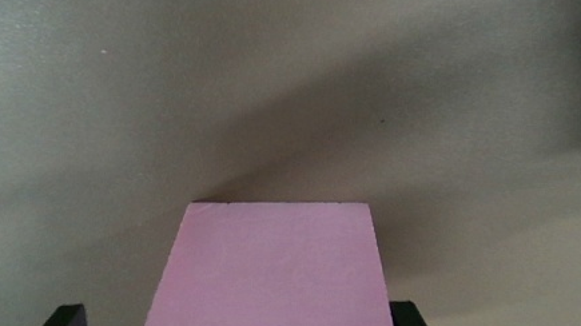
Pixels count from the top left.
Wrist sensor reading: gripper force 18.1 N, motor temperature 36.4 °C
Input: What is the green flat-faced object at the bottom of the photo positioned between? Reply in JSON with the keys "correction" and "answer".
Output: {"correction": "The flat-faced object is pink, not green.", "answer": "two dark gripper tips"}
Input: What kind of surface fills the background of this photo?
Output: A plain, greyish-brown surface
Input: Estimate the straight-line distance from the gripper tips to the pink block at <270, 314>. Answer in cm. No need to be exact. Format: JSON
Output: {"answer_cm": 4}
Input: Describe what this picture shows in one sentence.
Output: A pink block-like object with a flat face sits at the bottom of the view between two dark gripper tips, against a plain greyish-brown surface with soft shadows.
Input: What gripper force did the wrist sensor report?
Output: 18.1 N
